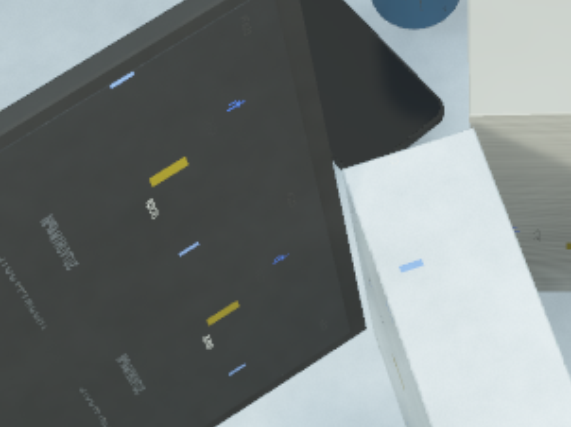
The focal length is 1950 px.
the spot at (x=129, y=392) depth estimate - 33.6 in
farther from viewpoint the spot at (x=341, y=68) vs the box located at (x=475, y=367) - The spot at (x=341, y=68)
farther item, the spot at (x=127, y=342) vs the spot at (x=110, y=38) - The spot at (x=110, y=38)
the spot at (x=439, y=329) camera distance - 32.6 in
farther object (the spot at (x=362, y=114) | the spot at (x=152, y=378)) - The spot at (x=362, y=114)
